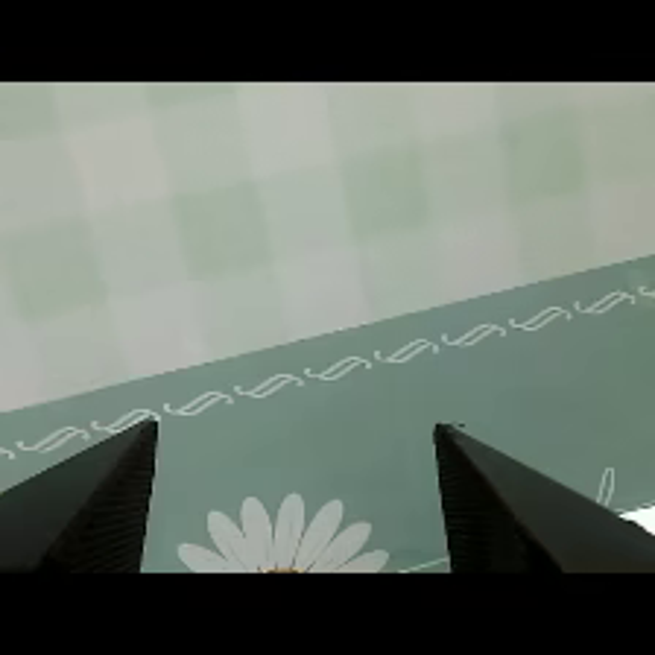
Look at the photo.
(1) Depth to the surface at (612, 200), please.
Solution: 0.344m.
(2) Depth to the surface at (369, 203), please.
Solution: 0.329m.
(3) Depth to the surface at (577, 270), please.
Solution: 0.348m.
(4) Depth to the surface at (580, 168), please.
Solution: 0.339m.
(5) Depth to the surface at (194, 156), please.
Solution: 0.315m.
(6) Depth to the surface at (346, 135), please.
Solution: 0.322m.
